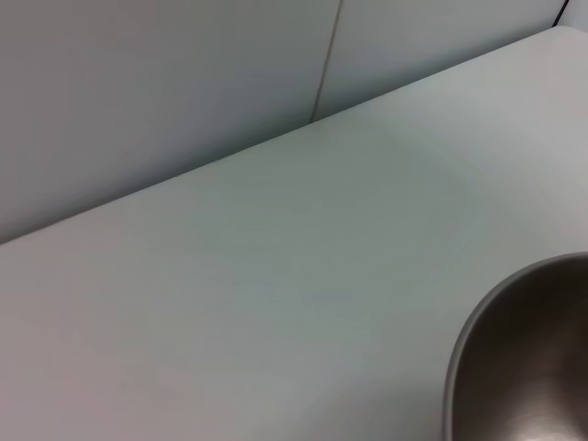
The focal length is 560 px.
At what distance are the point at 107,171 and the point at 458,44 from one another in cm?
35.9

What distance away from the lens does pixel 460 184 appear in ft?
1.33

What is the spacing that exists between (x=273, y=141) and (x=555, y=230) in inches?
8.09

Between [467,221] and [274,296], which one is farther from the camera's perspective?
[467,221]

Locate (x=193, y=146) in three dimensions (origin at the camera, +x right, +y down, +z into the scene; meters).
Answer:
(-0.063, -0.051, 0.376)

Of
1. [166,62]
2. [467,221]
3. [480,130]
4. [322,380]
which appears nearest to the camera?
[322,380]

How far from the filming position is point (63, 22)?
0.26 meters

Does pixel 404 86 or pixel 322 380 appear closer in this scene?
pixel 322 380

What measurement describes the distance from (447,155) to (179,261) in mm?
227

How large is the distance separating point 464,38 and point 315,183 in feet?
0.84

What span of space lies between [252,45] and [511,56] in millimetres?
333

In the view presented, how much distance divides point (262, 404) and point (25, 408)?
0.10 m

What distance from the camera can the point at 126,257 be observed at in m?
0.31

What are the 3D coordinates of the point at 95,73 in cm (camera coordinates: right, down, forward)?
(-9.8, -7.6, 28.8)

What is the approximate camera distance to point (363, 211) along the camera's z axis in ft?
1.21

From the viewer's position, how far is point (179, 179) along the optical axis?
364 millimetres

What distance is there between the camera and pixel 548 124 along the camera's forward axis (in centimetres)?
48.6

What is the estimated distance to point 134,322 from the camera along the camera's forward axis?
28.5cm

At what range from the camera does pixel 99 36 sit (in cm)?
27.6

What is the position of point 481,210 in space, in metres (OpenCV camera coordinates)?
(0.134, -0.008, 0.390)

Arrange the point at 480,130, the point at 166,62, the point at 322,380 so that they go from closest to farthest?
the point at 322,380, the point at 166,62, the point at 480,130

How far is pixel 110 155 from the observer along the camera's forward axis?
0.33m
